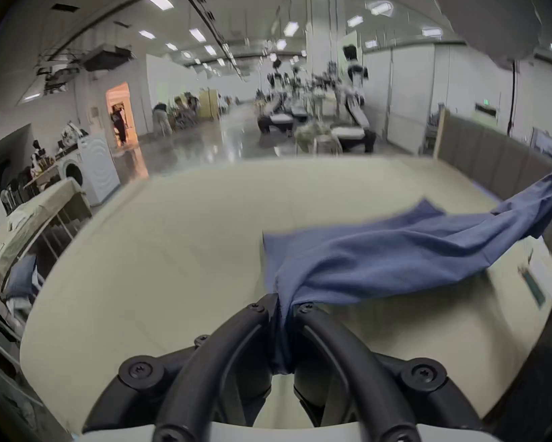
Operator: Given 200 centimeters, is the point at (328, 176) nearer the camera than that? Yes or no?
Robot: Yes
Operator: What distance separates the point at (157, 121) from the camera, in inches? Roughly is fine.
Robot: Roughly 194 inches from the viewpoint.
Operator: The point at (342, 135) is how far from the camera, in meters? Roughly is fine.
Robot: Somewhere near 2.23 meters.
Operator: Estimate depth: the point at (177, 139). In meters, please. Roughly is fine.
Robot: Close to 4.39 meters.
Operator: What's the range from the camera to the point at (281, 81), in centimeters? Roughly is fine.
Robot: Approximately 298 centimeters.
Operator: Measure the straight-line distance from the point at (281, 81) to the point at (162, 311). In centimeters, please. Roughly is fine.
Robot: ~388 centimeters
